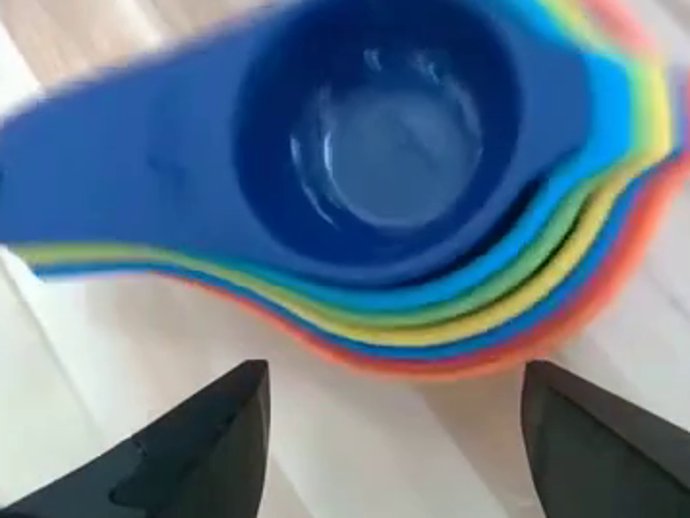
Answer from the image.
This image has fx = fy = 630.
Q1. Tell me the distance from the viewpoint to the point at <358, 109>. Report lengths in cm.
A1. approximately 12.3 centimeters

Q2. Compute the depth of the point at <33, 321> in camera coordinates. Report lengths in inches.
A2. approximately 7.9 inches

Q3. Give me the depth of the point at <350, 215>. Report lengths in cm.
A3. approximately 12.1 centimeters

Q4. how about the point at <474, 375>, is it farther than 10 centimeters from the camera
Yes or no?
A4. yes

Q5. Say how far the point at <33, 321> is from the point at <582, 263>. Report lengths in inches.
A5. approximately 6.8 inches

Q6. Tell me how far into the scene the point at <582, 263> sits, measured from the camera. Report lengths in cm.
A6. approximately 10.3 centimeters

